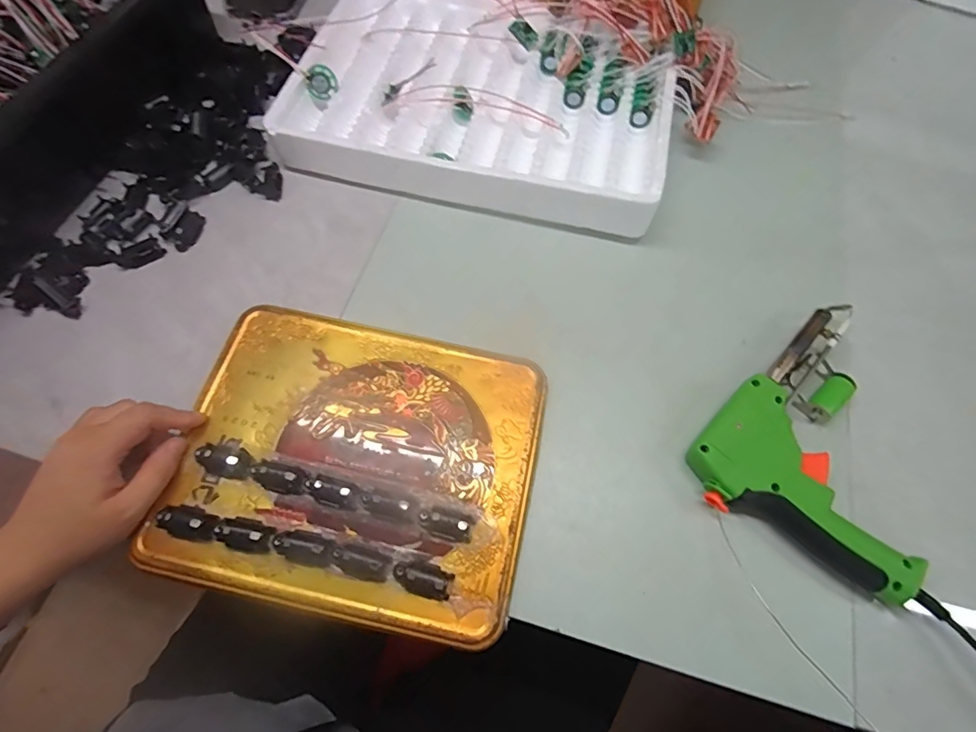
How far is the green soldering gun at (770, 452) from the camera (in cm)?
35.0
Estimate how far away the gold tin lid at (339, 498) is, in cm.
32.9
